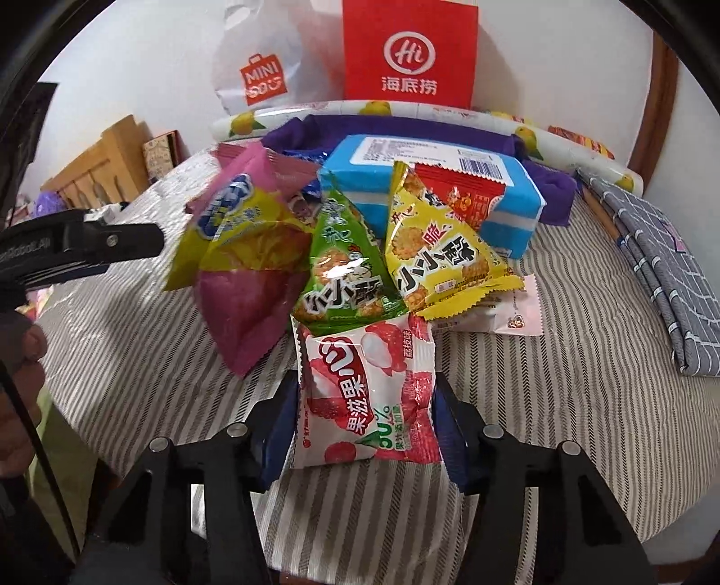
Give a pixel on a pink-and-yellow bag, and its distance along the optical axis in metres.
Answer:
[243,252], 0.124 metres

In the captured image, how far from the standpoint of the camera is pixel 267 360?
141mm

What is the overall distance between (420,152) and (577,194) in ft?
1.035

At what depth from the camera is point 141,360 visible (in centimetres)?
13.6

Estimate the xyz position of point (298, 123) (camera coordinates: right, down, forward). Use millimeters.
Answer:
(-97, -263, 328)

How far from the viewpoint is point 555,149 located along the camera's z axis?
0.331 meters

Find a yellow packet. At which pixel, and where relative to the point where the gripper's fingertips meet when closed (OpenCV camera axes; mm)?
(441, 252), offset (35, -62, -1)

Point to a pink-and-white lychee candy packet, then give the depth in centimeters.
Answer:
(365, 396), 10.8 centimeters

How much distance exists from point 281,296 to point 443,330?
92 millimetres

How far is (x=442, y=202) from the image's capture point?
0.441ft

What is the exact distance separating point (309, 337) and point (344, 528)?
0.086 m

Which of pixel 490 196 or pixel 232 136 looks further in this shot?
pixel 232 136

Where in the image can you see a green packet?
[347, 275]

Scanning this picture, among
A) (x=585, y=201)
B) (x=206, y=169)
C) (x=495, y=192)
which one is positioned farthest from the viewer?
(x=206, y=169)

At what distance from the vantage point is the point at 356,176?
0.553 feet

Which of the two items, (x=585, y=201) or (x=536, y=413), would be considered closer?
(x=536, y=413)

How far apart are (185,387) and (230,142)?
0.497 meters

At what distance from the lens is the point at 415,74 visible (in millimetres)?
341

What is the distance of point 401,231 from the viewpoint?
0.132 m

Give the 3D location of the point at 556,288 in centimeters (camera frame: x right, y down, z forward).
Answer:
(14.3, -1.3, 17.3)

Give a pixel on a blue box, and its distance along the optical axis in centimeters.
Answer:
[360, 178], 16.9 centimeters

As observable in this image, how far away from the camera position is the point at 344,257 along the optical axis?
128 millimetres
